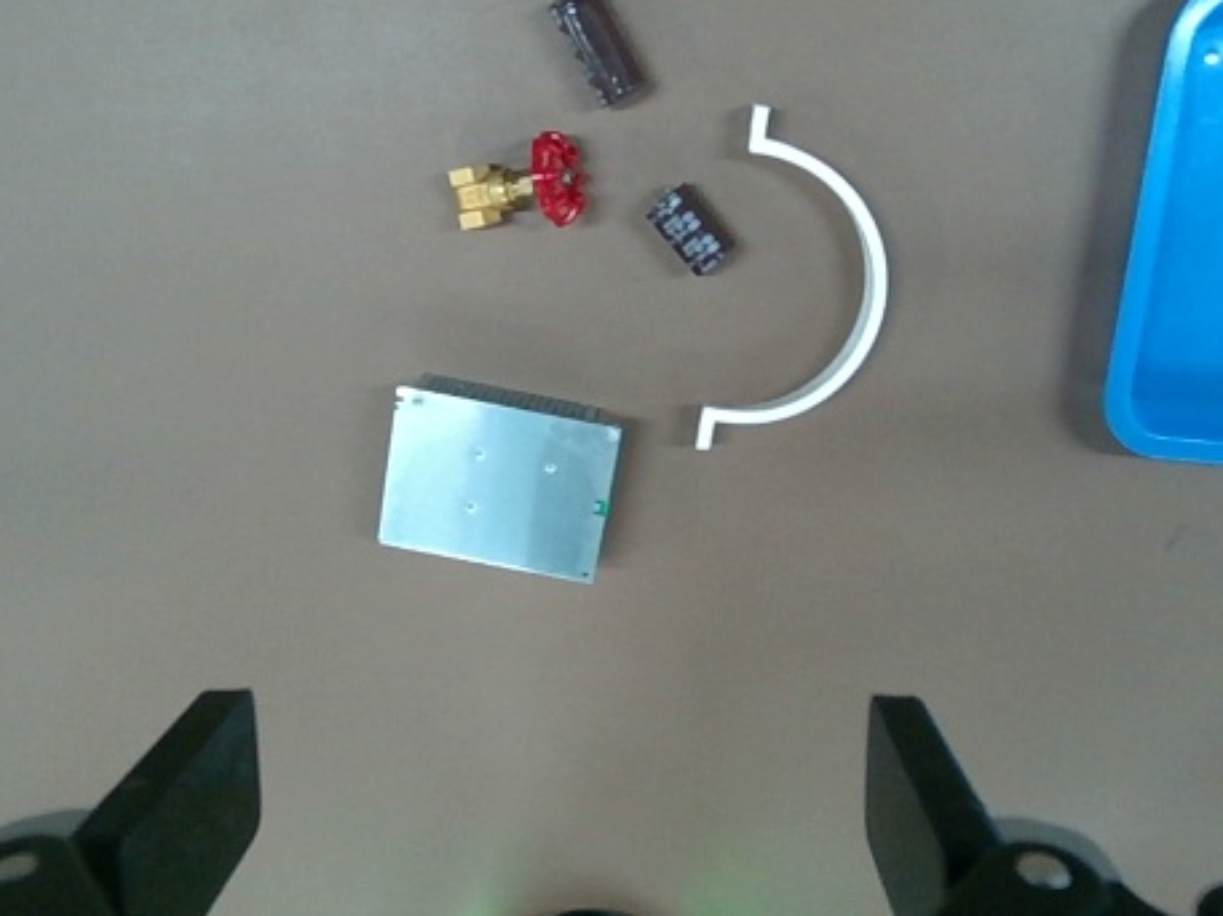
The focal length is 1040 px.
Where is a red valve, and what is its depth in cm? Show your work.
Pixel: (555, 162)
Edges: (557, 132), (557, 226)
Size in pixels = 226 - 132 = 94 px
True size: about 5.1 cm
Distance = focal length * true size / size in pixels = 1040 * 5.1 / 94 = 56.4 cm
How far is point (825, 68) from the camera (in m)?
0.58
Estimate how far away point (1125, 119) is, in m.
0.58
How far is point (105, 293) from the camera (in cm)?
62.5
